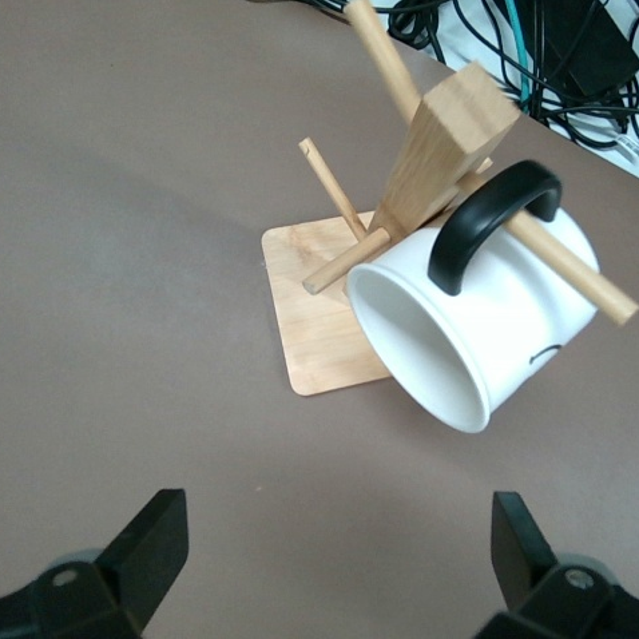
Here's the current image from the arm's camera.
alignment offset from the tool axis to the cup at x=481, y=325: right 0.054 meters, up 0.058 meters
